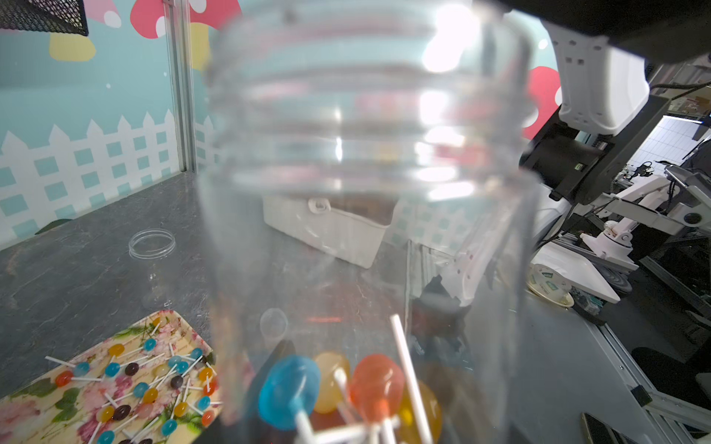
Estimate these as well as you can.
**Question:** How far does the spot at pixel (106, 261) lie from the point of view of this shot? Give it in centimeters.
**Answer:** 44.8 centimeters

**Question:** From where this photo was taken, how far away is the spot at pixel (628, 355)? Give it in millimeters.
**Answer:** 635 millimeters

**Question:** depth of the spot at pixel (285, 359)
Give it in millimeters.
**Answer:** 333 millimeters

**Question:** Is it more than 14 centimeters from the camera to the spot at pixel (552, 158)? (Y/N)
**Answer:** Y

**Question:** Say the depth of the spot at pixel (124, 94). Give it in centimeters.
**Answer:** 56.6 centimeters

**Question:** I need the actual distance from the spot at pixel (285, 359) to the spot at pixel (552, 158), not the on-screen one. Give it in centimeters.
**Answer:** 43.5 centimeters

